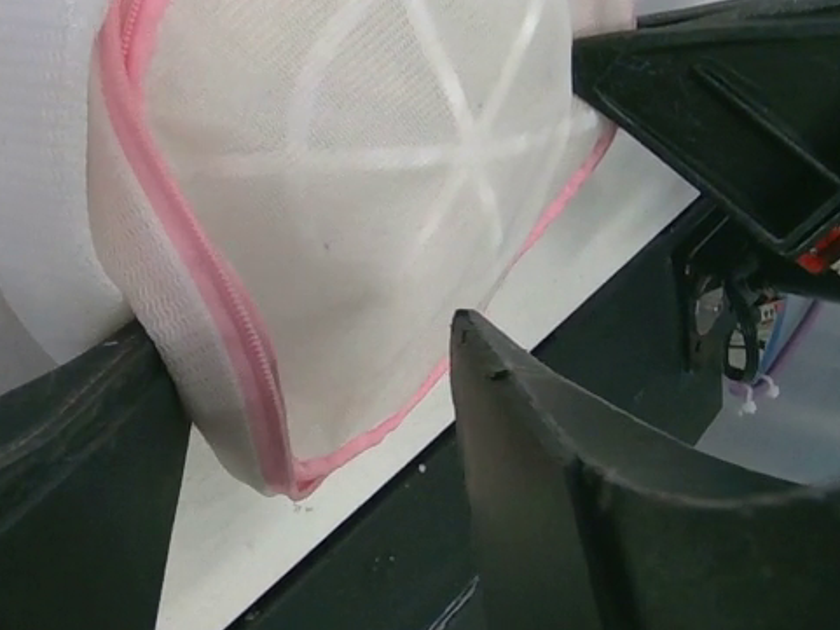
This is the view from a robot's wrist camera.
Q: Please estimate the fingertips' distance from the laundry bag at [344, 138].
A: 3.6cm
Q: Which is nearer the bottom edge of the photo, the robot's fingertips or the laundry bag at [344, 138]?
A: the robot's fingertips
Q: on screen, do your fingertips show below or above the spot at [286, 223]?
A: below
